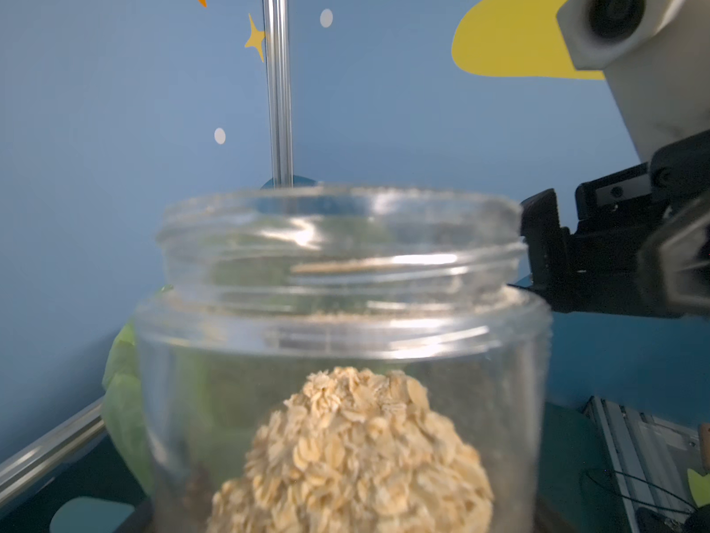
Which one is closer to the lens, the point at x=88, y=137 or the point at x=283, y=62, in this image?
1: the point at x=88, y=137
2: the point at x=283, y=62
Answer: 1
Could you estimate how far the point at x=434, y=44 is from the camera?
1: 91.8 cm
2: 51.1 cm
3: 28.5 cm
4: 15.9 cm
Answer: 2
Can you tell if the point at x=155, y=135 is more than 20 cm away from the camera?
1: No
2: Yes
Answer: 2
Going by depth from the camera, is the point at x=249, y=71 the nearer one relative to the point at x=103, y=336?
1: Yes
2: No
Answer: 2
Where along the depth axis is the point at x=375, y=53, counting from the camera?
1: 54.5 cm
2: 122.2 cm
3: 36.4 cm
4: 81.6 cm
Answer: 1
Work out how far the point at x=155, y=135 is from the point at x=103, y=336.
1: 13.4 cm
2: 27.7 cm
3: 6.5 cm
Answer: 2
